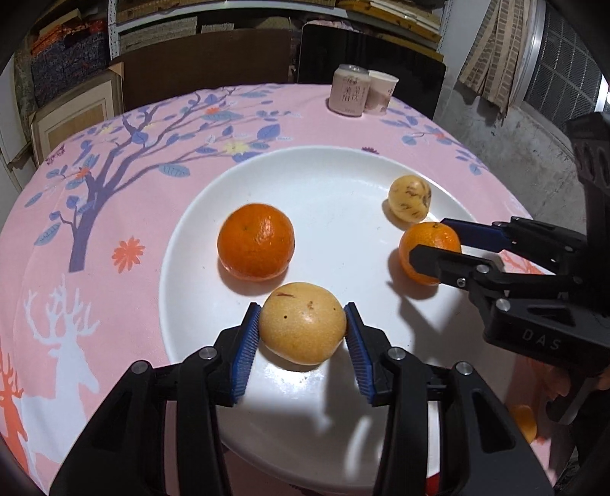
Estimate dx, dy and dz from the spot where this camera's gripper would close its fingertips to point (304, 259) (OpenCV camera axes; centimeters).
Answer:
(0.2, -2.9, 3.3)

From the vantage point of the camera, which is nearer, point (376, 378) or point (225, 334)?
point (376, 378)

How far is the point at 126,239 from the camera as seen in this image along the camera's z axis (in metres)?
0.157

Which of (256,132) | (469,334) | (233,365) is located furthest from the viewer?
(256,132)

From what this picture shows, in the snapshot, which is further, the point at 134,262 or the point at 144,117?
the point at 144,117

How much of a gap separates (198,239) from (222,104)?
324 millimetres

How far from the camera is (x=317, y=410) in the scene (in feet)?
0.345

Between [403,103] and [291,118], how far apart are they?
353 mm

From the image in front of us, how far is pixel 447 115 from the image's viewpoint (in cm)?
122.2

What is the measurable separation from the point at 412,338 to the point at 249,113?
362 millimetres

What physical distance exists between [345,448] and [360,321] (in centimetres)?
7.4

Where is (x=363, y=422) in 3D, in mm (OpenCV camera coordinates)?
(35, 95, 102)

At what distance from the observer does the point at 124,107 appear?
0.719 metres

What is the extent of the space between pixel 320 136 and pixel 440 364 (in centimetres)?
29.9

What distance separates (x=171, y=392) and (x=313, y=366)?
81 mm

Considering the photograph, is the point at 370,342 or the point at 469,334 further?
the point at 469,334

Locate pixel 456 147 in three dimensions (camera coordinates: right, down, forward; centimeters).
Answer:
(30.3, -20.2, 35.1)

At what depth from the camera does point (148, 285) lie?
5.47 inches

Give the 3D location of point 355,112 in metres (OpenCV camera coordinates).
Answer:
(0.095, -0.247, 0.356)

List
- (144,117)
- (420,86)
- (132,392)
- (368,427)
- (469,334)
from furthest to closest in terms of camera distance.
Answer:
(420,86) > (144,117) > (469,334) > (368,427) > (132,392)

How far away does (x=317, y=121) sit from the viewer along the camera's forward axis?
1.069 feet

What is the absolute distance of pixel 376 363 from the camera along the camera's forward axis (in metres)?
0.074

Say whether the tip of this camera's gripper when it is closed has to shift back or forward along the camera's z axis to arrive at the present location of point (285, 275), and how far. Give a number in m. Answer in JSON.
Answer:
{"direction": "forward", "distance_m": 0.023}

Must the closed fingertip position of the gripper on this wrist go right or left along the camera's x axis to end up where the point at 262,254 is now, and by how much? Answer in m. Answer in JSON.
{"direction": "left", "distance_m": 0.020}

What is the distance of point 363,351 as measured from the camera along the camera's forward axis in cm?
8.2

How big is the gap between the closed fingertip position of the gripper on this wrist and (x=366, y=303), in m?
0.048

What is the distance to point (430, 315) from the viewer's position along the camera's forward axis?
0.487 feet
